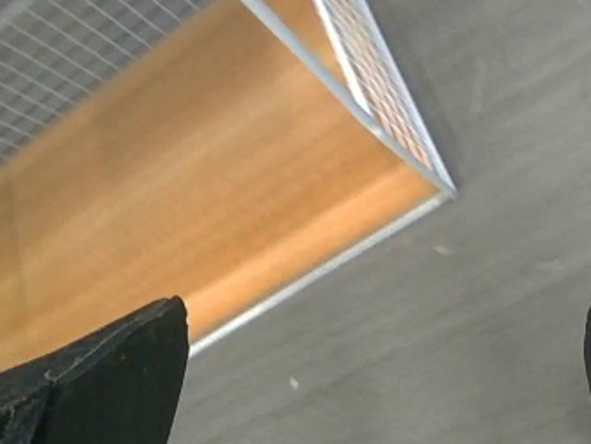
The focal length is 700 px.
distance from camera to the spot at [220, 263]:
14 inches.
depth order the spot at [476, 412] vs the spot at [192, 331] - farther:
The spot at [192, 331].
depth to the spot at [11, 221]:
18 inches.
